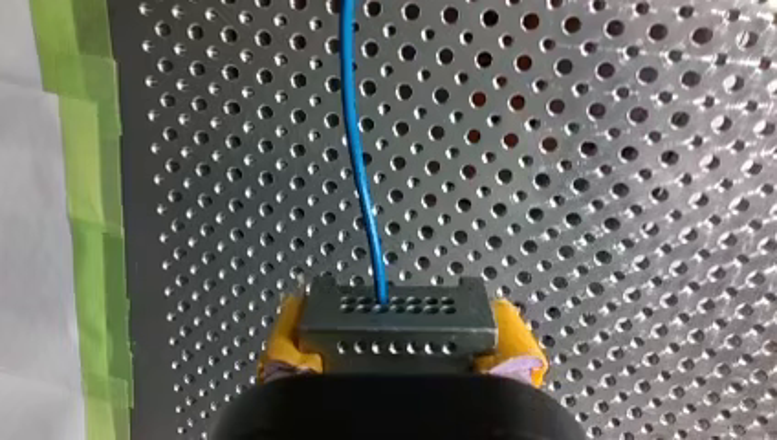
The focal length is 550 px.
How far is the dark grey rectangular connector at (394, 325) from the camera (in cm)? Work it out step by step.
Real size ≈ 4.0 cm
Opposite edges: (299, 324), (495, 327)
Size in pixels = sqrt((495 - 299)^2 + (327 - 324)^2) = 196 px
Depth = focal length * real size / size in pixels = 550 * 4.0 / 196 = 11.2 cm
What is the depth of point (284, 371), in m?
0.11
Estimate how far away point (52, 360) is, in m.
0.43
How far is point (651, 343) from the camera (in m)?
0.33
